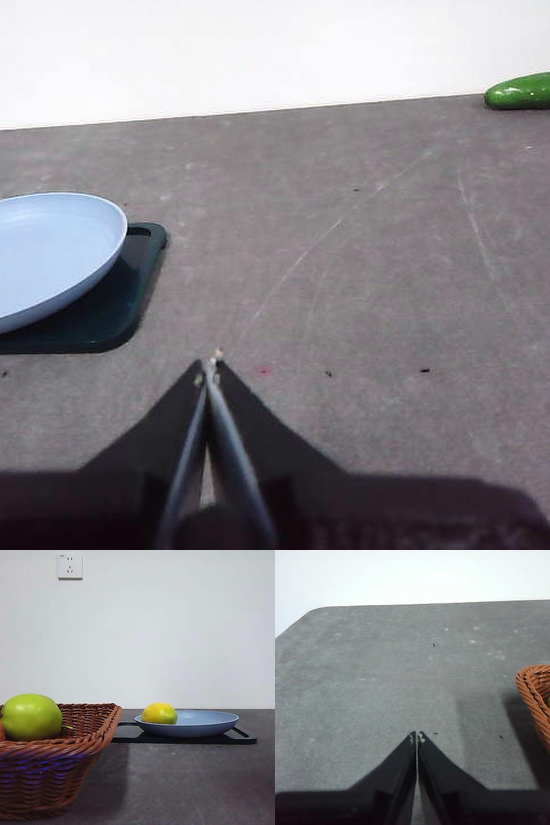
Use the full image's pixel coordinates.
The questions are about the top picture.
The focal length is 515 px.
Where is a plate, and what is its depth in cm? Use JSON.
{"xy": [28, 258], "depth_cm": 42.0}
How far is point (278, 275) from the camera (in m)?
0.386
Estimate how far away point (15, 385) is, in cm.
31.4
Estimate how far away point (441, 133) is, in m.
0.600
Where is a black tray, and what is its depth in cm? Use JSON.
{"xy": [90, 315], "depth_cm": 35.5}
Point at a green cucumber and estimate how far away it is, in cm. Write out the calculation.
Pixel: (525, 90)
Endpoints: (525, 76), (525, 109)
Span in the image = 109 - 76 = 33 px
Actual span ≈ 4.1 cm
Distance = focal length * actual span / span in the image = 515 * 4.1 / 33 = 64.0 cm
